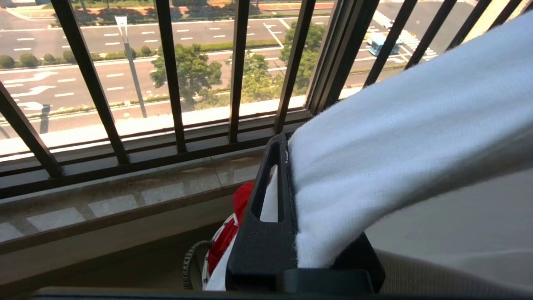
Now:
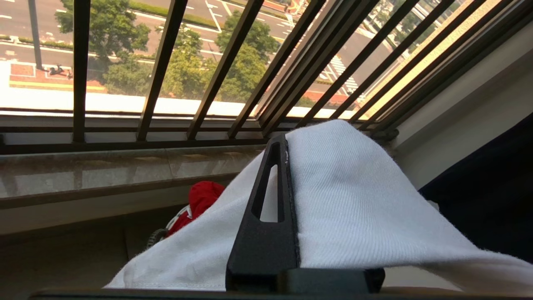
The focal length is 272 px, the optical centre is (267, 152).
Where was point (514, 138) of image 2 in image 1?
out of view
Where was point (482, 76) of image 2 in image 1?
out of view
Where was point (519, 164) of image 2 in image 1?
out of view
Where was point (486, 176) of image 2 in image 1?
out of view
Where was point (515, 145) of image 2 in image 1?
out of view
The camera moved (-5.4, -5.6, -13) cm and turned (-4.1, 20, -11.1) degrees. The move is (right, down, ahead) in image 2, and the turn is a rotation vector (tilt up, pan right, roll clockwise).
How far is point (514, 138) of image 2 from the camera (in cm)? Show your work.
Same point in image 1: out of view, so can't triangulate
Depth by eye ≈ 53.4 cm
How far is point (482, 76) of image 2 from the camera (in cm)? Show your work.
Same point in image 1: out of view, so can't triangulate
Depth by eye ≈ 87.1 cm
